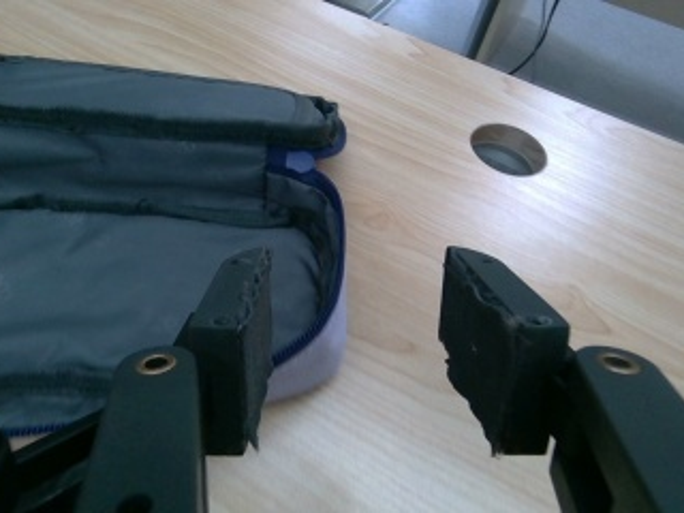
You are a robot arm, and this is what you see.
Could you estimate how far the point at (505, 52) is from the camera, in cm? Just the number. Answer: 157.5
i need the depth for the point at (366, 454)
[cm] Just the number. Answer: 18.0
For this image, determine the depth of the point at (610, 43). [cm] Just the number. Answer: 176.3
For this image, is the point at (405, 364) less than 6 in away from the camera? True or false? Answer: false
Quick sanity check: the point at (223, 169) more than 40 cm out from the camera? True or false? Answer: false
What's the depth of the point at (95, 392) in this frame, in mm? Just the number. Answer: 171
